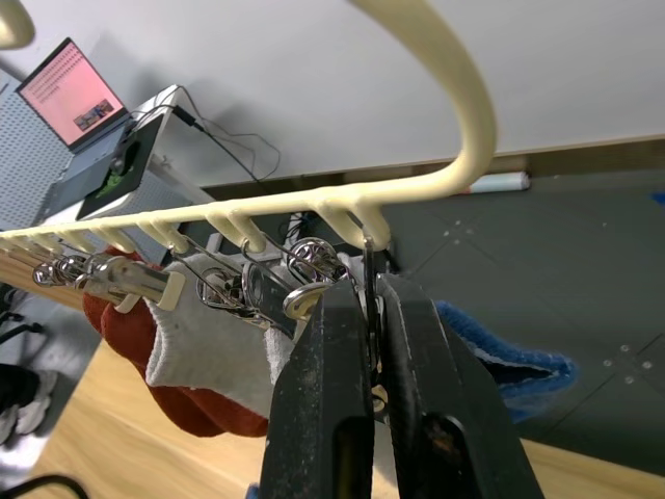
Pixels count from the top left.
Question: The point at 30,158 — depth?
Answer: About 134.8 cm.

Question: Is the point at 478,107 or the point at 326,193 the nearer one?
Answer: The point at 478,107.

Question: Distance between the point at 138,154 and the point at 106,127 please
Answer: About 26.2 cm.

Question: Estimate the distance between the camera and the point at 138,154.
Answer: About 97.0 cm.

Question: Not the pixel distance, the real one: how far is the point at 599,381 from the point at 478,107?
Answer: About 89.6 cm.

